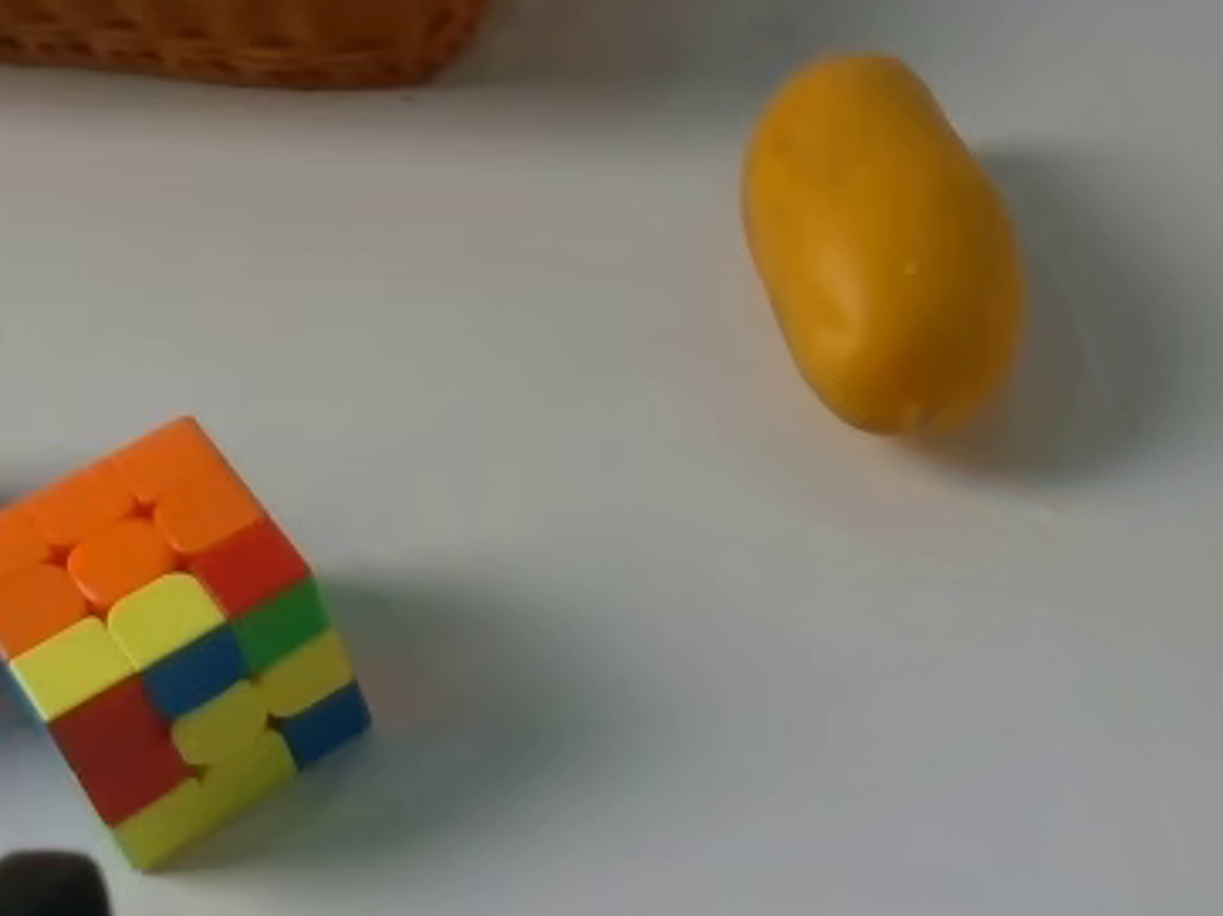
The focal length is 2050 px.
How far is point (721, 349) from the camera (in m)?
0.509
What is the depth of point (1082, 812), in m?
0.423
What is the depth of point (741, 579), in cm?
46.3
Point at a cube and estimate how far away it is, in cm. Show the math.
Location: (150, 610)
Opposite edges: (64, 478), (268, 793)
Size in the image = sqrt((268 - 64)**2 + (793 - 478)**2) = 375 px
Physical size ~ 7.5 cm
Distance from the camera = focal length * physical size / size in the image = 2050 * 7.5 / 375 = 41.0 cm
